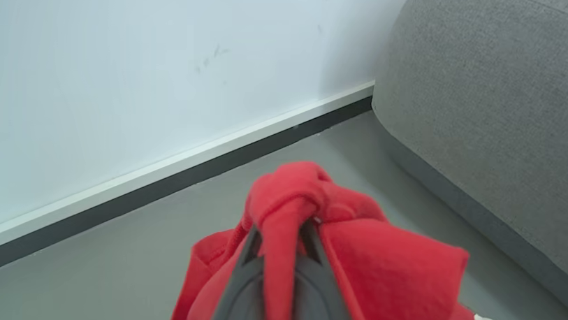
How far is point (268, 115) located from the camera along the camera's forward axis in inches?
23.22

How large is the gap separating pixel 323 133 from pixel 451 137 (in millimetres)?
280

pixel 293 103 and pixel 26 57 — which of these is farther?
pixel 293 103

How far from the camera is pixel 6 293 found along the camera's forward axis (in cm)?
42.5

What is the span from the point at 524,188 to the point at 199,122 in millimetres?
430

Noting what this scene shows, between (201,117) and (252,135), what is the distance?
0.315 feet

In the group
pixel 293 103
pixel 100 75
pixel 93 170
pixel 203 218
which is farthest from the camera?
pixel 293 103

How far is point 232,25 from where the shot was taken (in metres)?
0.466

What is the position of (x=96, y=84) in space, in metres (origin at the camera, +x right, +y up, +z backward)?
(-0.224, 0.091, -0.410)

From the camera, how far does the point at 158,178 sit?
0.524 m

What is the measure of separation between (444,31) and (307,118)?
10.74 inches

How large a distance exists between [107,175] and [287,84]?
313 millimetres

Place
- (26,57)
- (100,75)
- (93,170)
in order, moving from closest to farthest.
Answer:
(26,57) → (100,75) → (93,170)

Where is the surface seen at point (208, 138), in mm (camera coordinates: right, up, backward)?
(-120, 33, -549)

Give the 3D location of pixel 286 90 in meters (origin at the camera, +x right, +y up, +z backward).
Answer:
(0.005, 0.114, -0.579)

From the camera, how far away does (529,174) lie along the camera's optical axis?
1.168ft

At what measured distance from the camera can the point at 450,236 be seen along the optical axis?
49.8 cm

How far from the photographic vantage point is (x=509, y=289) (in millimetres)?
436

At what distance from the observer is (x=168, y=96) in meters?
0.470

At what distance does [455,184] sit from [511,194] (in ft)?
0.240

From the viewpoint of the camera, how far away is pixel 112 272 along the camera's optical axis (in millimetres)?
455

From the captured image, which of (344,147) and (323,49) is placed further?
(344,147)

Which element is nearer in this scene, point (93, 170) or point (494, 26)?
point (494, 26)
